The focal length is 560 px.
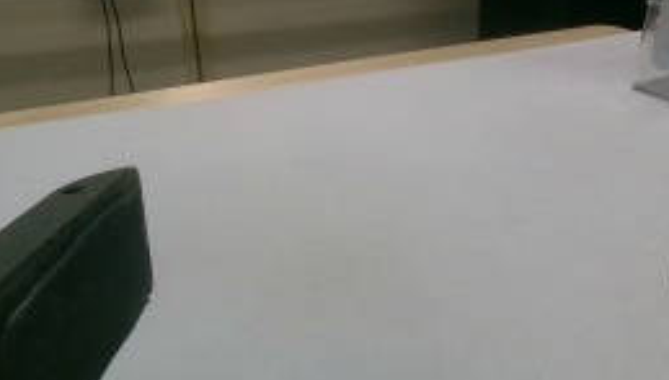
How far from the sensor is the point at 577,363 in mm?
209

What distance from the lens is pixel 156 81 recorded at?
1504 mm

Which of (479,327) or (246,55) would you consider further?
(246,55)

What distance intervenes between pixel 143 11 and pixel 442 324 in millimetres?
1384

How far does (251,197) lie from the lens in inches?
12.31

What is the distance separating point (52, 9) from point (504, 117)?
1243 mm

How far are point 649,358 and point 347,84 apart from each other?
310mm

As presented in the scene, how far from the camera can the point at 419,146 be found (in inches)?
14.36

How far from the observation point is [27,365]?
0.212ft

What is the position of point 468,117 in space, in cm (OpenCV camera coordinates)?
(9.9, -5.3, 40.5)

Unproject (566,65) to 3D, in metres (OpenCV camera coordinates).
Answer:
(0.214, -0.114, 0.500)

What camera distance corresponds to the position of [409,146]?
365 mm

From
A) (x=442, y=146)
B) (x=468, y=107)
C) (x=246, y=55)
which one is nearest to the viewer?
(x=442, y=146)

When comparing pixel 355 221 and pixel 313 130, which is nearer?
pixel 355 221

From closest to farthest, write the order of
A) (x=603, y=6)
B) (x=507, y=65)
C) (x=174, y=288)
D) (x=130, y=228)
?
(x=130, y=228)
(x=174, y=288)
(x=507, y=65)
(x=603, y=6)

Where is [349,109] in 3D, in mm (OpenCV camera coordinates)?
(12, -60, 413)

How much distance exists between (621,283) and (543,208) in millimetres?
64

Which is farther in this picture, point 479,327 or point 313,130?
point 313,130

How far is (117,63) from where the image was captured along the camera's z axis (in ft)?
4.664

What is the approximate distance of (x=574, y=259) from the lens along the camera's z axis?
261 mm

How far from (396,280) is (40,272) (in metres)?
0.197

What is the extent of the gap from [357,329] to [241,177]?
0.449 ft

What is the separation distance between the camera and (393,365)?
0.211 m
